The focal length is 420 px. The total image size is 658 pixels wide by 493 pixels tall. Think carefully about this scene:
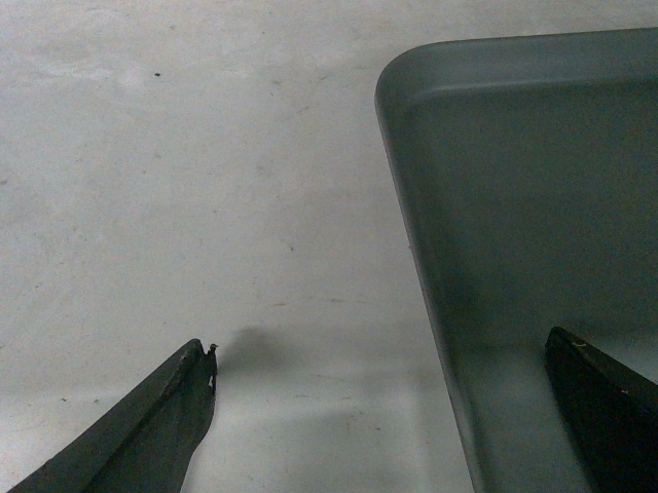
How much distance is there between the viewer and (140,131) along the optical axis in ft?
0.514

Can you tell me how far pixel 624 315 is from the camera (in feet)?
0.357

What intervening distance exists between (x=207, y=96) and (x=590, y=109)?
0.152 metres

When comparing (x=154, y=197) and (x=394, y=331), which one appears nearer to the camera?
(x=394, y=331)

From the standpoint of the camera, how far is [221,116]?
0.162 metres

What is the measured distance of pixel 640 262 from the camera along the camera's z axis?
0.388 feet

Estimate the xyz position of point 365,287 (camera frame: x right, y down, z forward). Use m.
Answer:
(0.008, 0.009, 0.118)

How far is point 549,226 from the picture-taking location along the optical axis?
0.126 metres

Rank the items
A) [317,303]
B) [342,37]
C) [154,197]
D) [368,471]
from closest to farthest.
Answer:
[368,471] → [317,303] → [154,197] → [342,37]

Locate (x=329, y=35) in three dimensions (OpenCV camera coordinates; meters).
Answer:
(-0.003, -0.103, 0.193)

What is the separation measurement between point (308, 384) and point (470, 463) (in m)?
0.041

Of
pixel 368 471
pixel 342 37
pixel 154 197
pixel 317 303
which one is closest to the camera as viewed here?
pixel 368 471

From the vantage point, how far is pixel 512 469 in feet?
0.292

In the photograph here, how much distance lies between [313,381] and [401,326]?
2.8cm

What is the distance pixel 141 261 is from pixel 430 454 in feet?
0.314

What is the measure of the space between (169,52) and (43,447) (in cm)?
16.4

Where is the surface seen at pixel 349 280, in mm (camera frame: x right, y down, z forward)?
(4, 7, 119)

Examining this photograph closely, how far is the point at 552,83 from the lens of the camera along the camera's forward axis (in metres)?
0.166

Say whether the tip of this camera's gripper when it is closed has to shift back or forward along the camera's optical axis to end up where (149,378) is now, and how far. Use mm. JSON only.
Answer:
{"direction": "back", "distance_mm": 19}

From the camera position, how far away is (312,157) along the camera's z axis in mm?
148

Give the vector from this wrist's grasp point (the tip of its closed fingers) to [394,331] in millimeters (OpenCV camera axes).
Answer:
(7, -2, 10)

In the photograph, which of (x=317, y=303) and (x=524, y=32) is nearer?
(x=317, y=303)

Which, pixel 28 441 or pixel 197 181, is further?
pixel 197 181

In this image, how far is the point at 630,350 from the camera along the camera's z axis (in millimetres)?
104

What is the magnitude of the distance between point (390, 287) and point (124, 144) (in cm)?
11.2

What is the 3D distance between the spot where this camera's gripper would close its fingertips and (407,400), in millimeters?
15

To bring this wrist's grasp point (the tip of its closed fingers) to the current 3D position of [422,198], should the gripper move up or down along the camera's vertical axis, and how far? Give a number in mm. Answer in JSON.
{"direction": "up", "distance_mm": 40}
